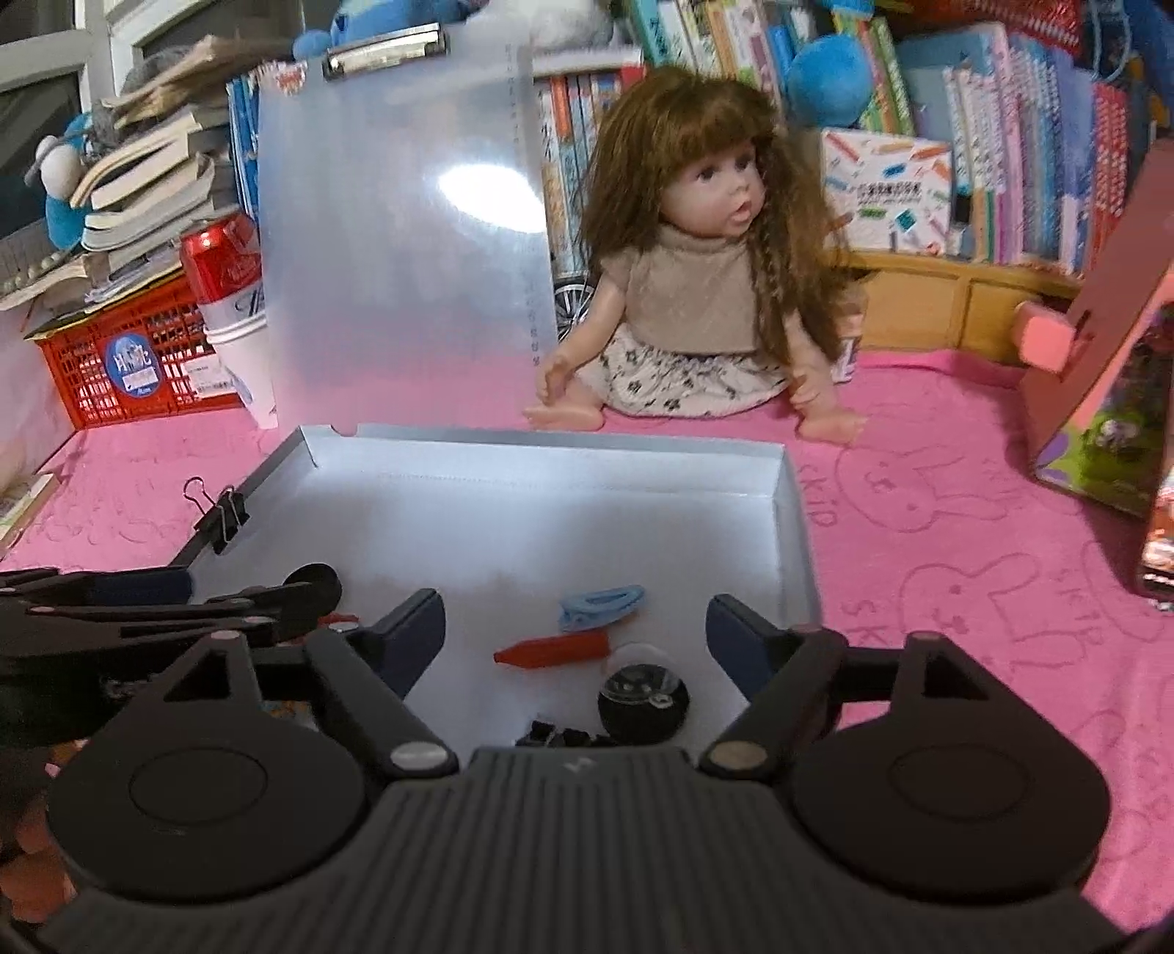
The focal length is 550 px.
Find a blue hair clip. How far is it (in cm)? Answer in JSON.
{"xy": [602, 606], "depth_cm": 21.9}
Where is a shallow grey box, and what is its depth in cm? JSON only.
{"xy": [558, 448], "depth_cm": 29.4}
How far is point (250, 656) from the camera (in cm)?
7.6
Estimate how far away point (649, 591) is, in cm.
23.6
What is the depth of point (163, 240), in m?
0.348
